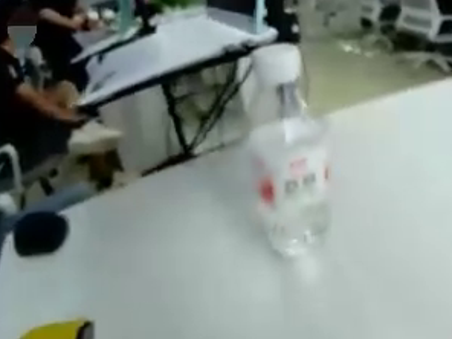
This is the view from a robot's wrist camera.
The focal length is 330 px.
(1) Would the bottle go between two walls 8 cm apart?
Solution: yes
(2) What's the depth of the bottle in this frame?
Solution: 21.4 cm
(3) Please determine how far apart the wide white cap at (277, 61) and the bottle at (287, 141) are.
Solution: 5.3 cm
